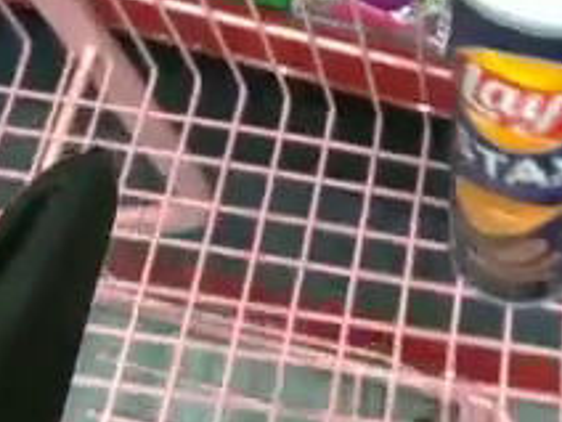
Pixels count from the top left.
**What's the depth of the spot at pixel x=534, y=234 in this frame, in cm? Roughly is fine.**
It's 31 cm away.

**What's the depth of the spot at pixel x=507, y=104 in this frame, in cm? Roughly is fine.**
It's 25 cm away.

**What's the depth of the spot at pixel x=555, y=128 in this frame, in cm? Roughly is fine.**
It's 25 cm away.

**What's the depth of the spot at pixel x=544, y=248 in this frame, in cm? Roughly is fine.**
It's 32 cm away.

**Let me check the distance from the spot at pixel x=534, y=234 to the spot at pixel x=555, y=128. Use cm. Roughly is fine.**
~7 cm

